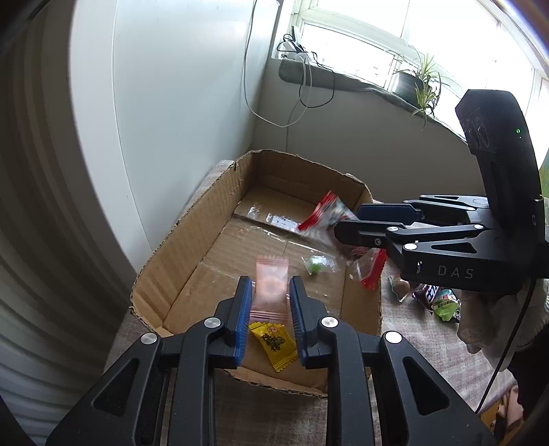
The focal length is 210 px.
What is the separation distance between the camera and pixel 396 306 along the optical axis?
8.42 inches

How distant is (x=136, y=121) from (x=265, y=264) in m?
0.15

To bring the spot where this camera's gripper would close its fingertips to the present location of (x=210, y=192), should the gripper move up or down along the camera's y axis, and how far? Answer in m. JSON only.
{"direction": "up", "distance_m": 0.070}

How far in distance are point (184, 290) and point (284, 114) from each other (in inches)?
25.35

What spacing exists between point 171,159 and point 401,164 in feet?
2.56

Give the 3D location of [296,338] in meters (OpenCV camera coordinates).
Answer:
(0.011, 0.045, 0.078)

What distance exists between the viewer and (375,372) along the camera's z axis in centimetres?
6.0

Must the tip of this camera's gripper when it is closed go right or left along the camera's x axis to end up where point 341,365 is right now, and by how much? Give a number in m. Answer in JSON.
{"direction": "right", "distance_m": 0.023}

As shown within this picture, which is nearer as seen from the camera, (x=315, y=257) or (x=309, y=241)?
(x=315, y=257)

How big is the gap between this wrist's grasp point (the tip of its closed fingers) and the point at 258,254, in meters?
0.10

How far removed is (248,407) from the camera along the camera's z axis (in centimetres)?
12.3

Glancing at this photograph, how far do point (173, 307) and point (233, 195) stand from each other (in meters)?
0.15

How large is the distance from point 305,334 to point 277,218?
205mm

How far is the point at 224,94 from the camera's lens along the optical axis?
306 millimetres

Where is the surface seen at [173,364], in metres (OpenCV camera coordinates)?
(-0.038, 0.053, 0.063)

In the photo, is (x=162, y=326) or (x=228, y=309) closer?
(x=228, y=309)

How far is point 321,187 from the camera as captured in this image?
0.29 metres

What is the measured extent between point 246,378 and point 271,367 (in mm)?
57

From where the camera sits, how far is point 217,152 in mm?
371

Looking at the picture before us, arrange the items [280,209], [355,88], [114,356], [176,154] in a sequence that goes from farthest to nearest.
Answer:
[355,88]
[280,209]
[176,154]
[114,356]

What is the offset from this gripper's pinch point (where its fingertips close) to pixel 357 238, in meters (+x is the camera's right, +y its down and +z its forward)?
(0.062, -0.027, 0.011)

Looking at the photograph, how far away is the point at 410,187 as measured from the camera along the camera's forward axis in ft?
2.36

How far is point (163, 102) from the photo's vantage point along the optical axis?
0.504ft

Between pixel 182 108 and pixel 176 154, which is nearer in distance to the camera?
pixel 182 108

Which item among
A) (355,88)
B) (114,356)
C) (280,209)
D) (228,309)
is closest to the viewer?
(228,309)

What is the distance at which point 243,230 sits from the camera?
0.25 meters

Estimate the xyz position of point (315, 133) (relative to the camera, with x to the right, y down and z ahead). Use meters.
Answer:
(0.154, -0.323, 0.664)
